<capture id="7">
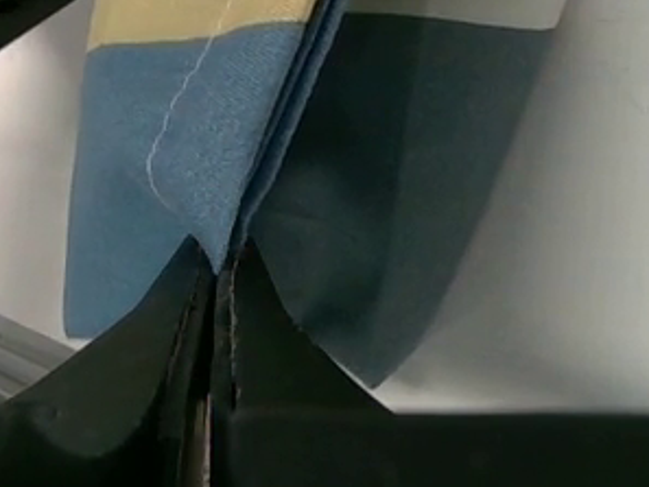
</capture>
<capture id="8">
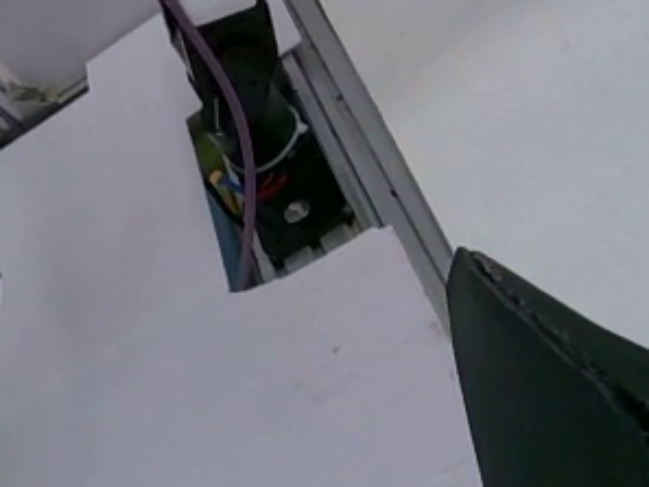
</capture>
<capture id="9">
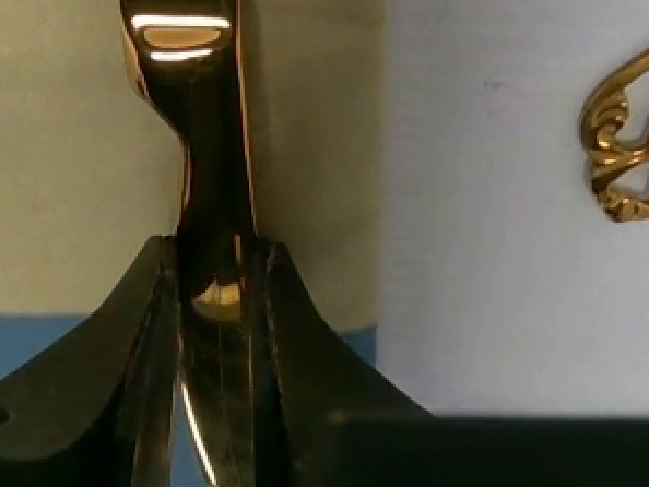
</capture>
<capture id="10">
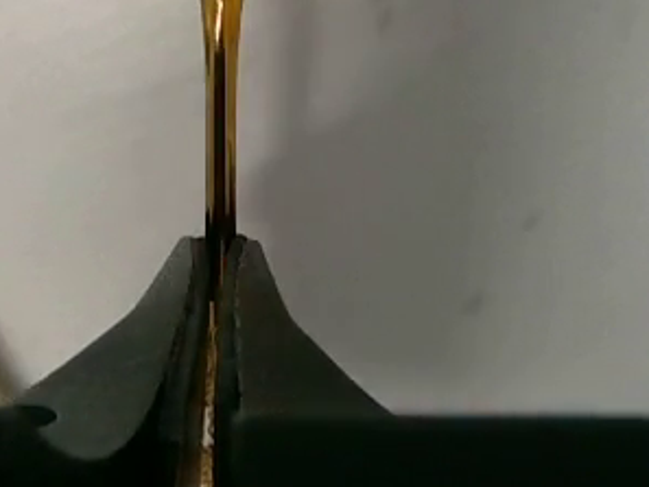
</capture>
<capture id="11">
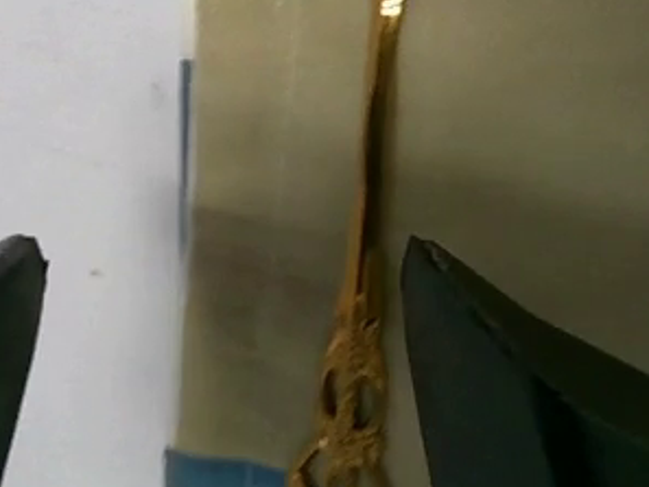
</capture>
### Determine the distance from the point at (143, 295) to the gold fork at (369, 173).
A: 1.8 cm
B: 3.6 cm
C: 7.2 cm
C

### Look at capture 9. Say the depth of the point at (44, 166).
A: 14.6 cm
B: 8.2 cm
A

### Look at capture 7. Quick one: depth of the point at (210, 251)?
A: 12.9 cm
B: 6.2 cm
A

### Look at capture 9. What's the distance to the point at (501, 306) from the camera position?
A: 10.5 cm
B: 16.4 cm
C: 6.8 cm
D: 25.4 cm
B

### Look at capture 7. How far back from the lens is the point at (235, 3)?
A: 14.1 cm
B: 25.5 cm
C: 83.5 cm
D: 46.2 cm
A

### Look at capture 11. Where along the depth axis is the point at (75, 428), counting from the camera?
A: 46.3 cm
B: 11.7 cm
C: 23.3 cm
C

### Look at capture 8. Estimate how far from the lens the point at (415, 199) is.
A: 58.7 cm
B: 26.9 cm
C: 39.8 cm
A

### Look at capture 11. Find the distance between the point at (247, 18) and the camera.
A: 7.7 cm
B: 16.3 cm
B

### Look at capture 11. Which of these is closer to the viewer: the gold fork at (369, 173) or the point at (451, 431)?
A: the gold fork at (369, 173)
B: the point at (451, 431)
B

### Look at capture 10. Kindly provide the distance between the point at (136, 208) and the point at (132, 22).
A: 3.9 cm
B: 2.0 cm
A

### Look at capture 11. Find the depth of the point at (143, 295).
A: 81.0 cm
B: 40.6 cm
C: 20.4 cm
C

